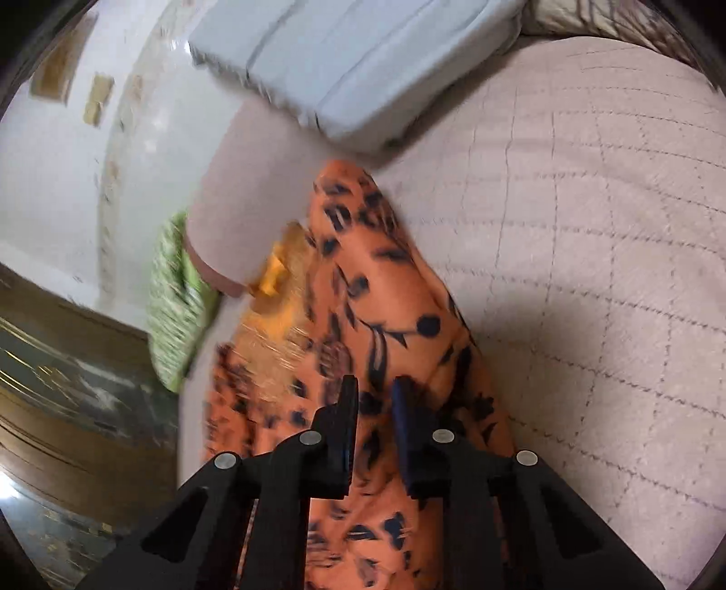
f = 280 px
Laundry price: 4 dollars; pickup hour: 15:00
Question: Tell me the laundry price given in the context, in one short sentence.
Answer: The laundry price is 4 dollars.

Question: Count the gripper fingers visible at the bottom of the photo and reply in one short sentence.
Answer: There are two gripper fingers.

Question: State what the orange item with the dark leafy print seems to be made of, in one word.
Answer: Fabric

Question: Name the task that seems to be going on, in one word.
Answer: Folding

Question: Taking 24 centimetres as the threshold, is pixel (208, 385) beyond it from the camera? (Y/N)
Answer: Y

